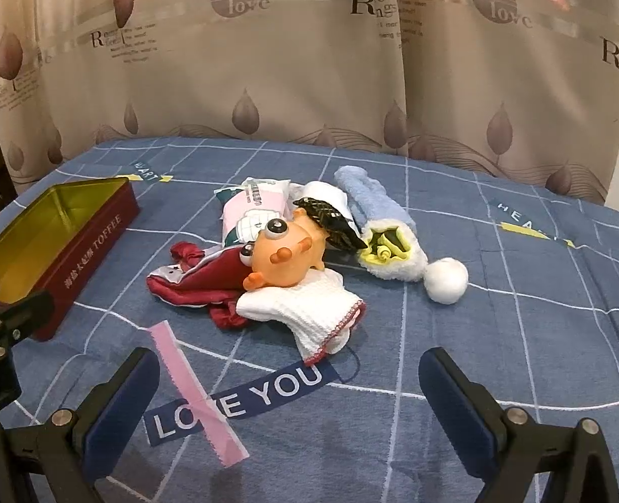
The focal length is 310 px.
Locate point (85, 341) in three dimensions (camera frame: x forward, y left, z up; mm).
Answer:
(207, 191, -76)

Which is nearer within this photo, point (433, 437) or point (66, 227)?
point (433, 437)

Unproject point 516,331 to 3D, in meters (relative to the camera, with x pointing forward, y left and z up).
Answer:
(0.234, -0.192, -0.071)

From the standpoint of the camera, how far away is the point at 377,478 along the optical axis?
146mm

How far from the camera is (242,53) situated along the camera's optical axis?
44.5 cm

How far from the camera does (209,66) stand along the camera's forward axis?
1.530 feet

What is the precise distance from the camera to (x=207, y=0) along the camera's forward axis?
0.378 metres

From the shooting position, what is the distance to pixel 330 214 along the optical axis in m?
0.248

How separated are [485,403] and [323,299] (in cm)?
14.4

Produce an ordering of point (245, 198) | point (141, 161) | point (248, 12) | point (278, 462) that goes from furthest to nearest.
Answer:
1. point (141, 161)
2. point (248, 12)
3. point (245, 198)
4. point (278, 462)

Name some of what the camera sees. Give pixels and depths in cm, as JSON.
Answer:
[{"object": "tissue pack", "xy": [251, 211], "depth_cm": 30.6}, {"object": "dark red cloth", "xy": [196, 281], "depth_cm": 22.5}, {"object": "white sock", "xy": [311, 311], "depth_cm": 20.1}, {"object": "white pompom", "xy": [445, 279], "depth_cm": 24.7}]

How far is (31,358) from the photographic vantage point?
18.0 cm

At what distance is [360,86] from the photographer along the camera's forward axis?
0.445m

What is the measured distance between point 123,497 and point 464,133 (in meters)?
0.610

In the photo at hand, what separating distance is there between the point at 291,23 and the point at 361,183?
1.003 feet

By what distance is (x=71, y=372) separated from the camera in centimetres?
17.6

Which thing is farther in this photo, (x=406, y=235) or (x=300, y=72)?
(x=300, y=72)

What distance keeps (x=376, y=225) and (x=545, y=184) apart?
436mm
